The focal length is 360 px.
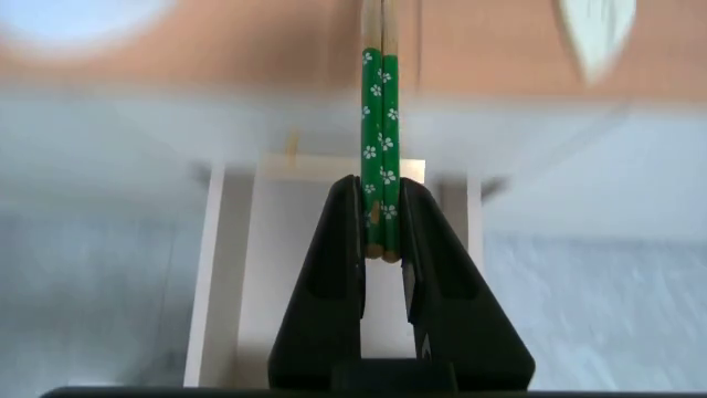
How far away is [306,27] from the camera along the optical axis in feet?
0.801

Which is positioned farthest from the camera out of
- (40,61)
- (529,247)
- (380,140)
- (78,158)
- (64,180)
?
(529,247)

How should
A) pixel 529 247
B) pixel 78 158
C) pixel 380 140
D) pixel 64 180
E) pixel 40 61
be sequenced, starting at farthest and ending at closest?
1. pixel 529 247
2. pixel 64 180
3. pixel 78 158
4. pixel 40 61
5. pixel 380 140

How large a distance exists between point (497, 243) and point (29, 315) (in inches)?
50.31

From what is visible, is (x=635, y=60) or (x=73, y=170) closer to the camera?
(x=635, y=60)

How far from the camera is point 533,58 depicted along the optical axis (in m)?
0.241

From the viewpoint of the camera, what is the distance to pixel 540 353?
3.072 feet

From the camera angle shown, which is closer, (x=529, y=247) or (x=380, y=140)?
(x=380, y=140)

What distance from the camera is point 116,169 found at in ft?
1.473

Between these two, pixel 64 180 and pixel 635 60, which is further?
pixel 64 180

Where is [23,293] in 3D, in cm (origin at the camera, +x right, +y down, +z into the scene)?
(-89.4, 26.0, 97.7)

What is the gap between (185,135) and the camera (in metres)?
0.332

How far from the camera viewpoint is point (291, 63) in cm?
23.6

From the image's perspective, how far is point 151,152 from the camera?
1.243 ft

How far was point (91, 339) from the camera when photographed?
3.149 feet

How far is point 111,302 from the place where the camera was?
3.207ft

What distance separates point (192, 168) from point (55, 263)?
2.881 feet

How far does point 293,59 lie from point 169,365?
3.267 feet

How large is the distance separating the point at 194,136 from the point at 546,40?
296 mm

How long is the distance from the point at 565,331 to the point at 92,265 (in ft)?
4.232

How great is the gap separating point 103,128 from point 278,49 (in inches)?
7.78

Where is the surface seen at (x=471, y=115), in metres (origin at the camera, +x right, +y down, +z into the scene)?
(0.096, -0.067, 0.291)

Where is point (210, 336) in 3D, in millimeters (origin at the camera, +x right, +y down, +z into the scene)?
(-179, 175, 454)
